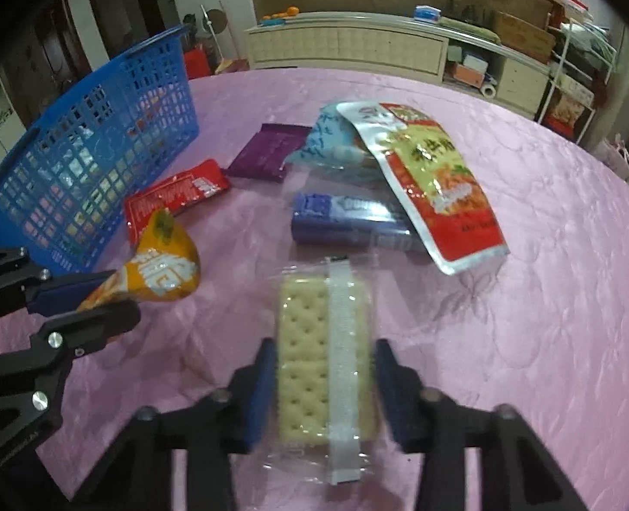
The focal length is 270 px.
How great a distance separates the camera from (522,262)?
5.24 inches

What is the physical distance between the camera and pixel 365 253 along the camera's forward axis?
146 millimetres

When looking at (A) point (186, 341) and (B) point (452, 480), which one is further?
(A) point (186, 341)

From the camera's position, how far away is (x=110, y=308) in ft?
0.290

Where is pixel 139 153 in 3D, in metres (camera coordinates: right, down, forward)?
(-0.151, -0.091, 0.181)

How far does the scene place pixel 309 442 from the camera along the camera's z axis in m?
0.086

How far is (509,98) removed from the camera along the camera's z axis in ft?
3.107

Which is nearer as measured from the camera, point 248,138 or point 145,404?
point 145,404

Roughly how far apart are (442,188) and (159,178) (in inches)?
9.16

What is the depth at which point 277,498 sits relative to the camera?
0.266 ft

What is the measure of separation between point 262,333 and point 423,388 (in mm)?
81

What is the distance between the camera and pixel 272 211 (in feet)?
0.557

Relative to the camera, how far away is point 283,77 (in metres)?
0.313

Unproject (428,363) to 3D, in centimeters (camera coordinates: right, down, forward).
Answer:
(5.4, 5.1, 11.1)

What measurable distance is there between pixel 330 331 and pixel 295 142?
158 mm

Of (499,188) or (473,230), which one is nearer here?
(473,230)

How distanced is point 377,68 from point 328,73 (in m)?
1.181
